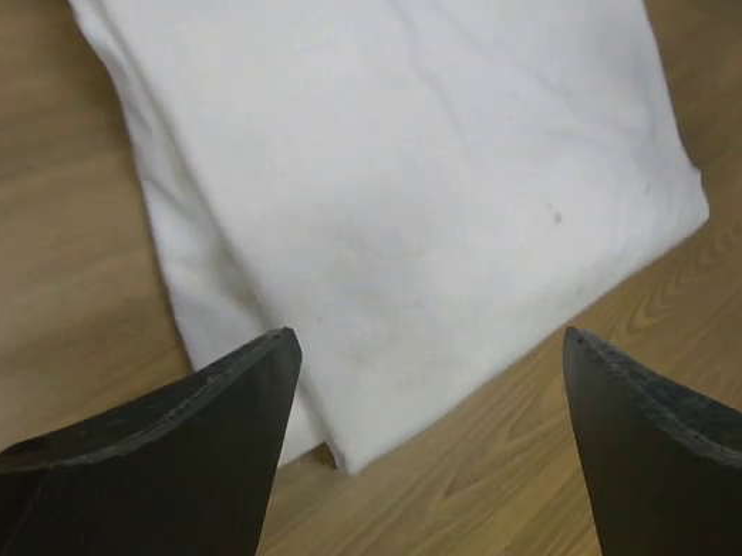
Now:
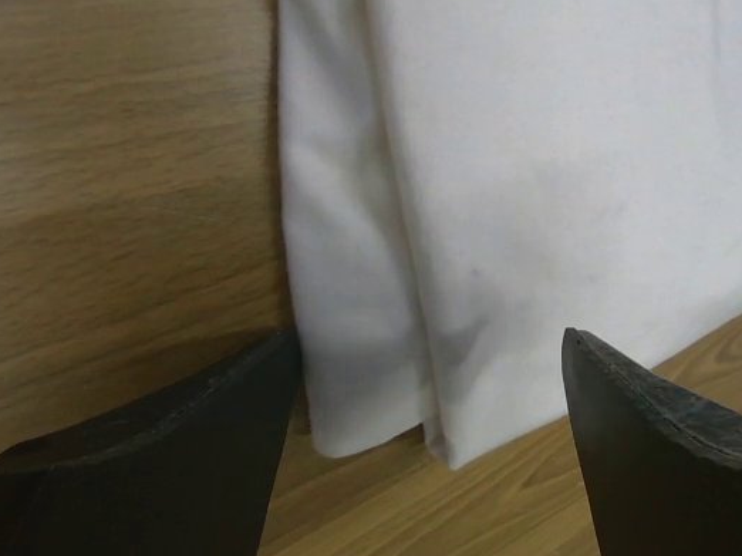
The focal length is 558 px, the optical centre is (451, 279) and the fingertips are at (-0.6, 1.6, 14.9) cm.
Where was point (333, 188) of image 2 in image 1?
[201, 285]
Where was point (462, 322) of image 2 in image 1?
[318, 353]
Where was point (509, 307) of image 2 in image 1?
[358, 339]
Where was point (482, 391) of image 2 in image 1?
[356, 408]
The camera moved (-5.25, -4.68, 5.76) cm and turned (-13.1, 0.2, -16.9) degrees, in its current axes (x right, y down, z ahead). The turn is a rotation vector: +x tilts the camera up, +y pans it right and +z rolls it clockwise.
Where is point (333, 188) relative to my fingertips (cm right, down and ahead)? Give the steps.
Match in image 1: (201, 285)
Lens distortion: small
With the camera's turn undone = (201, 285) rotated by (13.1, -0.2, 16.9) degrees = (217, 80)
Disparity in x = 217 − 333 = -116 px
Pixels from centre = 217 − 451 = -234 px
Depth = (focal length × move right − pixels from centre × move ahead) ÷ disparity = (558 × (-5.25) − (-234) × 5.76) ÷ (-116) = (-2929.5 − (-1347.84)) ÷ (-116) = -1581.66 ÷ (-116) = 13.6 cm
Right of the camera = (x − centre x) × depth ÷ focal length = (333 − 451) × 13.6 ÷ 558 = -2.9 cm
Down from the camera = (y − centre y) × depth ÷ focal length = (188 − 279) × 13.6 ÷ 558 = -2.2 cm
Offset = (right, down, depth) − fingertips = (-2.9, -2.2, 13.6) − (-0.6, 1.6, 14.9) = (-2.3, -3.8, -1.3) cm
Would closing now pinch that exact spot? no
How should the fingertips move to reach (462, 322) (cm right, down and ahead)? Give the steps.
Match in image 1: (318, 353)
Lens distortion: small
With the camera's turn undone = (318, 353) rotated by (13.1, -0.2, 16.9) degrees = (318, 184)
Disparity in x = 318 − 462 = -144 px
Pixels from centre = 318 − 451 = -133 px
Depth = (focal length × move right − pixels from centre × move ahead) ÷ disparity = (558 × (-5.25) − (-133) × 5.76) ÷ (-144) = (-2929.5 − (-766.08)) ÷ (-144) = -2163.42 ÷ (-144) = 15.0 cm
Right of the camera = (x − centre x) × depth ÷ focal length = (462 − 451) × 15.0 ÷ 558 = 0.3 cm
Down from the camera = (y − centre y) × depth ÷ focal length = (322 − 279) × 15.0 ÷ 558 = 1.2 cm
Offset = (right, down, depth) − fingertips = (0.3, 1.2, 15.0) − (-0.6, 1.6, 14.9) = (0.9, -0.4, 0.1) cm
Would closing now pinch that exact spot? yes
